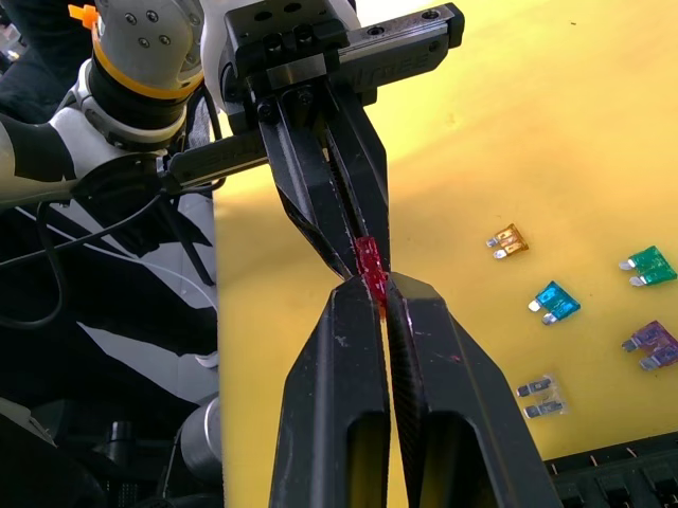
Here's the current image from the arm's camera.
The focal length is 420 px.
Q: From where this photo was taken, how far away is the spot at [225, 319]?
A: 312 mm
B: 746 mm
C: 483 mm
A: A: 312 mm
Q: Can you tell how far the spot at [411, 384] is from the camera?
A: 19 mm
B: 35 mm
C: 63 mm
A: C: 63 mm
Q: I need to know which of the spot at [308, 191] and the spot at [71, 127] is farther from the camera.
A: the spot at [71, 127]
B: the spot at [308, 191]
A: A: the spot at [71, 127]
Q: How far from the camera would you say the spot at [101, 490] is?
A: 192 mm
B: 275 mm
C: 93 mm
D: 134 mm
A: B: 275 mm
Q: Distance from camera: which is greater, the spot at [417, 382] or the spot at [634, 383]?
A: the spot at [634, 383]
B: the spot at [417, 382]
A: A: the spot at [634, 383]
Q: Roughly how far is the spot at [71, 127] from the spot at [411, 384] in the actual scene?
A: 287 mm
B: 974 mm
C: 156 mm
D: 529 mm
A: A: 287 mm
